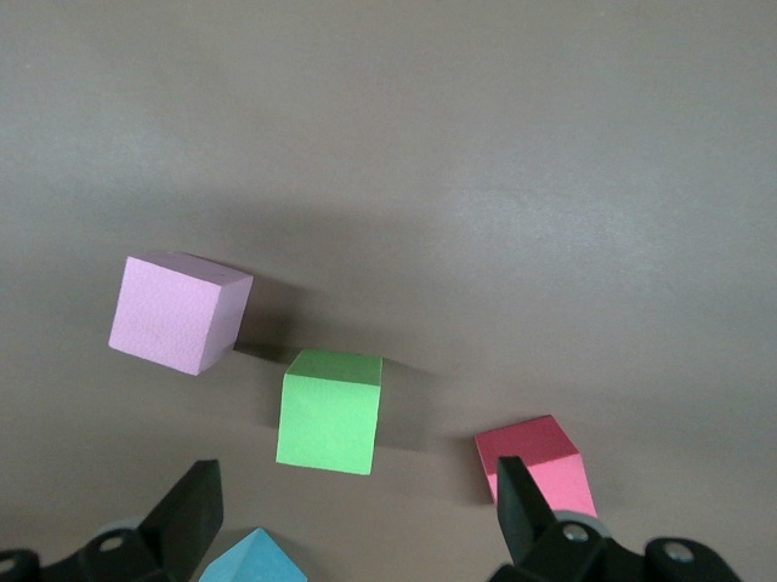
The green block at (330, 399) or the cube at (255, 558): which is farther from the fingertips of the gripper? the cube
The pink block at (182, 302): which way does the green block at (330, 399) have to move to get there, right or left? left
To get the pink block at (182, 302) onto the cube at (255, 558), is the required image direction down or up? down
